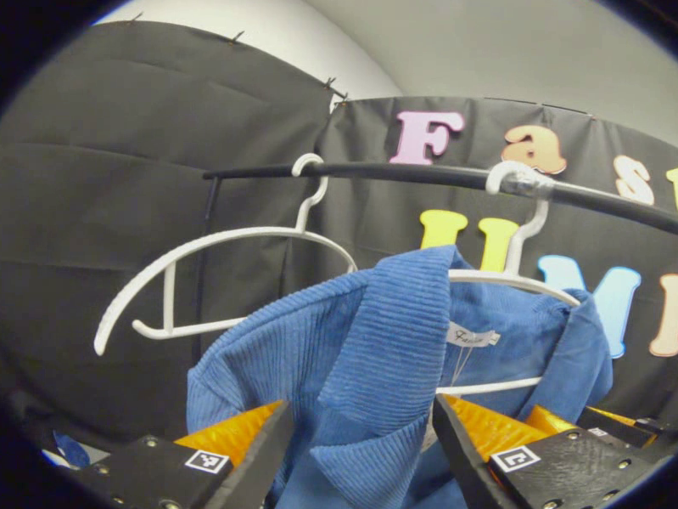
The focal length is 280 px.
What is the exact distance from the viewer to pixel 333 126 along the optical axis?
1213 millimetres

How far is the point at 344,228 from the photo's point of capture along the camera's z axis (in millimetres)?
1044

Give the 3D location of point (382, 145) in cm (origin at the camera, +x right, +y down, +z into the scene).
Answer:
(18.2, -53.9, 108.2)

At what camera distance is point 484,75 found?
1.99m

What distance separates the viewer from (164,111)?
672mm

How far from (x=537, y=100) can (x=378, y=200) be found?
9.745 feet

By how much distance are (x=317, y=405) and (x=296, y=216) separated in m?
1.06

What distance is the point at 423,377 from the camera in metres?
0.13

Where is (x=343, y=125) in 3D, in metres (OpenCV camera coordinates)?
(0.012, -0.721, 1.194)

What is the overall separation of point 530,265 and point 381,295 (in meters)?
0.79

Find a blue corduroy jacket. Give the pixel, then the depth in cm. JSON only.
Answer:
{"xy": [355, 360], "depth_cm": 14.0}

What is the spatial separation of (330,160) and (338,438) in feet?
3.85

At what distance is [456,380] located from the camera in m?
0.17

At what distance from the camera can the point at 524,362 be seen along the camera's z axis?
0.542 feet

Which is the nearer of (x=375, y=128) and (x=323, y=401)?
(x=323, y=401)

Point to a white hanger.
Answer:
(516, 279)

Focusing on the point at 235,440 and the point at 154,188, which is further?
the point at 154,188

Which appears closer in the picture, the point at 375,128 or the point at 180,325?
the point at 180,325

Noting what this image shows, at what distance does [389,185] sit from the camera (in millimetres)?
1019

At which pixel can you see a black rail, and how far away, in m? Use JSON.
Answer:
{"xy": [423, 175], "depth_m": 0.218}
